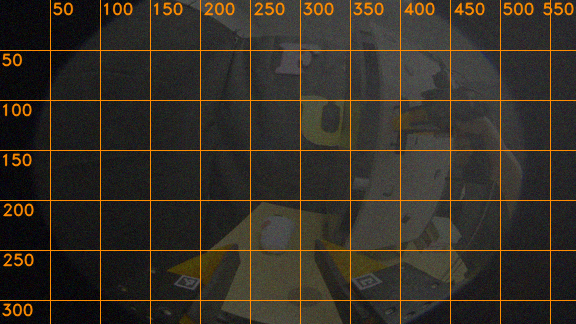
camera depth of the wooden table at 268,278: 405 millimetres
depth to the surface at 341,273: 86 millimetres
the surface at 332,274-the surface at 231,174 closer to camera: the surface at 332,274
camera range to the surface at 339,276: 82 millimetres
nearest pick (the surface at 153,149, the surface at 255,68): the surface at 153,149
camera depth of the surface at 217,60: 804 millimetres
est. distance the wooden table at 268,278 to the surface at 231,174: 737 millimetres
